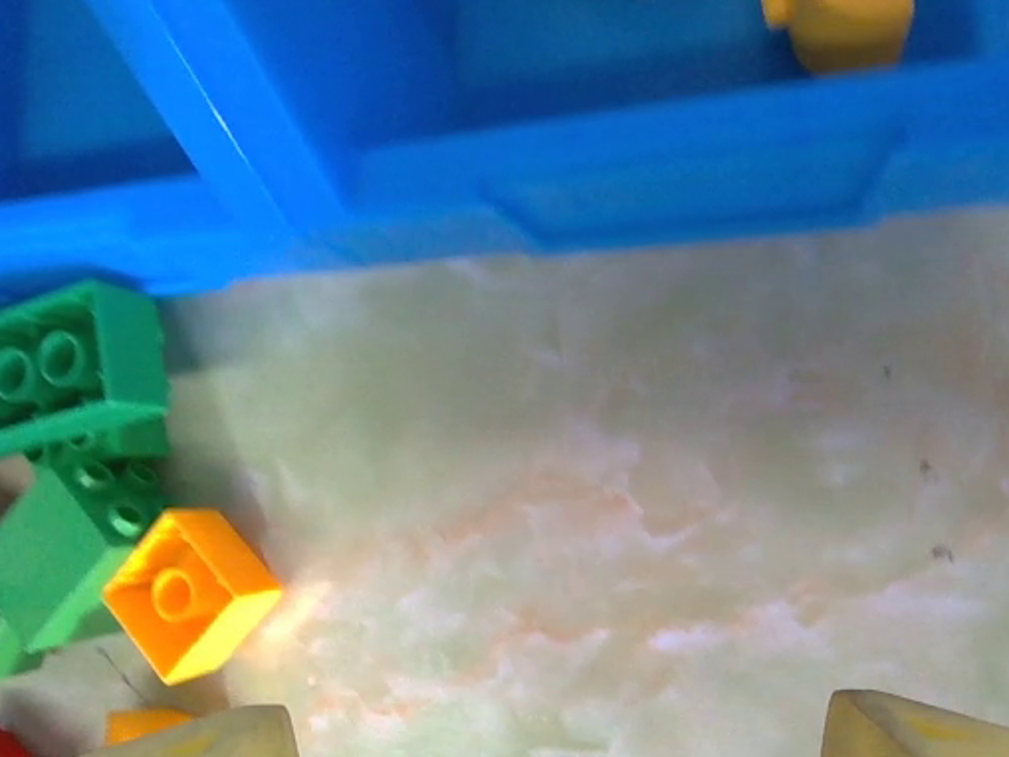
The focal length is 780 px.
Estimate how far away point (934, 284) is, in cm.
17.2
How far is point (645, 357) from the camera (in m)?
0.19
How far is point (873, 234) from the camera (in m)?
0.18
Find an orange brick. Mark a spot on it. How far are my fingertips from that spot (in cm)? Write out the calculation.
Where the fingertips would meet: pixel (559, 735), depth ≈ 9.3 cm
Orange brick: pixel (193, 589), depth ≈ 19.8 cm
Ahead = object depth - fingertip depth = 19.8 - 9.3 = 10.5 cm
Right of the fingertips ≈ -9.2 cm
Down from the fingertips ≈ 0.4 cm
Straight-line distance = √(ahead² + right² + down²) = √(10.5² + (-9.2)² + 0.4²) = 14.0 cm
